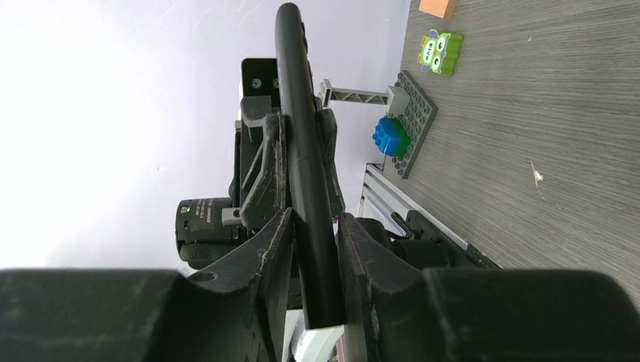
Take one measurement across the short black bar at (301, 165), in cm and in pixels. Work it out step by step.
Actual span ~ 1.4 cm
Opposite edges: (288, 167), (322, 163)
Span in the image = sqrt((322 - 288)**2 + (167 - 163)**2) = 34 px
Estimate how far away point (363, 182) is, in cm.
70.4
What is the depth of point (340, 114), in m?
0.63
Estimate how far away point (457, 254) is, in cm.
37.5
